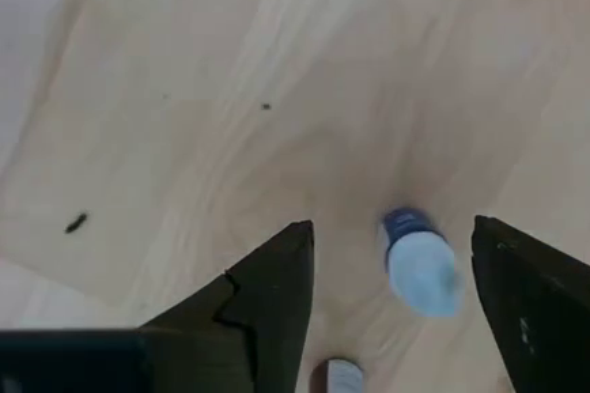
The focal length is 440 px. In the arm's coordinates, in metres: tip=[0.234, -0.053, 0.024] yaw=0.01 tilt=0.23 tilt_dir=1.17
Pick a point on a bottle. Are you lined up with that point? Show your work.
Bottle: at (420, 260)
Going straight down, the gripper lands at: (371, 198)
Gap right in the picture: about 0.011 m
Gap up in the picture: about -0.012 m
Picture right, in the arm's axes = (cos(yaw), sin(yaw)) = (cos(0.01), sin(0.01)) = (1.000, 0.010)
Picture up, in the arm's axes = (-sin(yaw), cos(yaw)) = (-0.010, 1.000)
Move = gap right * picture right + gap up * picture up = 0.011 * (1.000, 0.010) + (-0.012) * (-0.010, 1.000) = (0.011, -0.012) m
Target = tip + move = (0.234, -0.053) + (0.011, -0.012) = (0.245, -0.065) m
Distance to move = sqrt(0.011^2 + (-0.012)^2) = 0.016 m
Lined up (within 0.02 m)? 0.016 < 0.02, so yes
